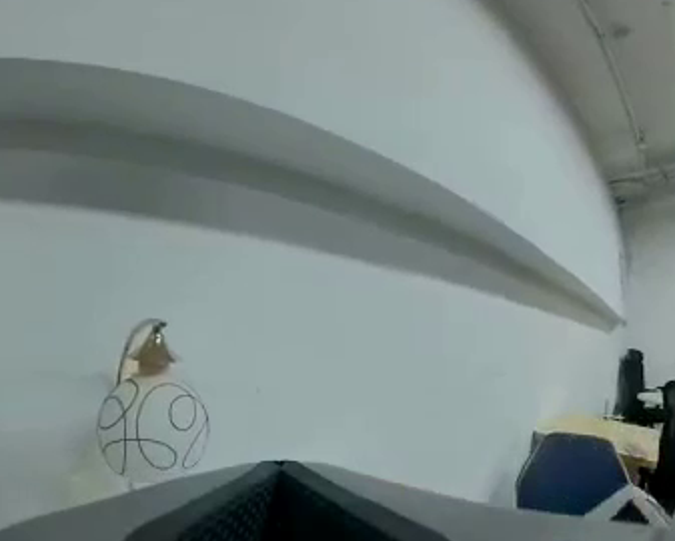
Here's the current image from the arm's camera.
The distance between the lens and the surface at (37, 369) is 0.305 m.
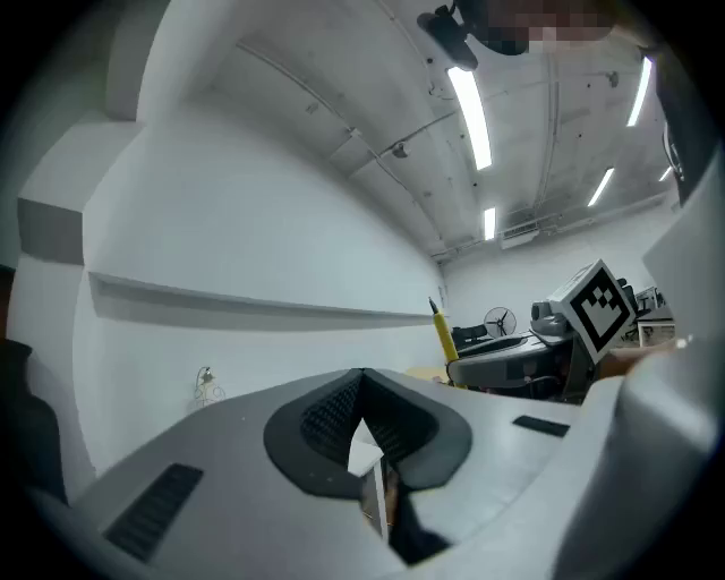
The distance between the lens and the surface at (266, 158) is 0.981 m.
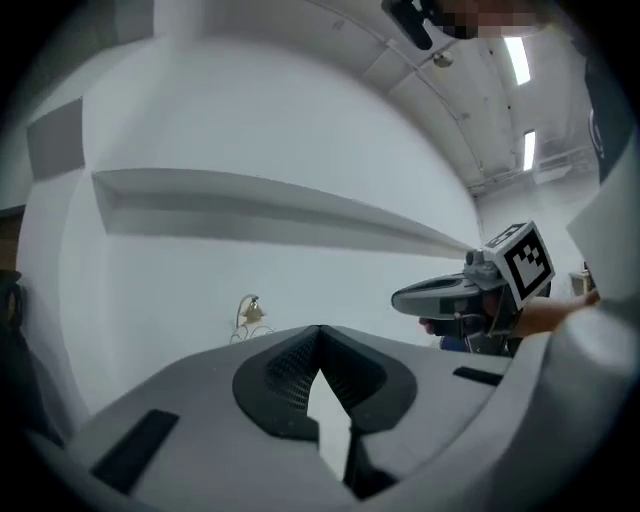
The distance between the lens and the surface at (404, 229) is 0.906 m.
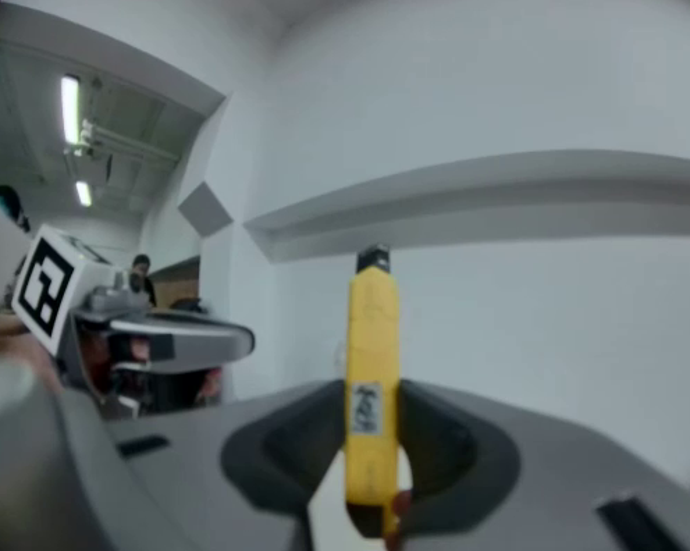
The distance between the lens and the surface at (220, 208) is 0.784 m.
